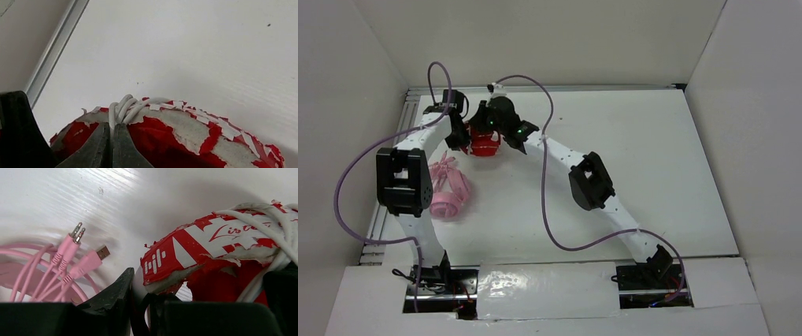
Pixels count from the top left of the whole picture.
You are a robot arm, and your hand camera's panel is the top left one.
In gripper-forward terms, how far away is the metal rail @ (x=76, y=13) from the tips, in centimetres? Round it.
27

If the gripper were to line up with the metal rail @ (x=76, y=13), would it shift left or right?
left

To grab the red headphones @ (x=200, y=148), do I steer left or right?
right

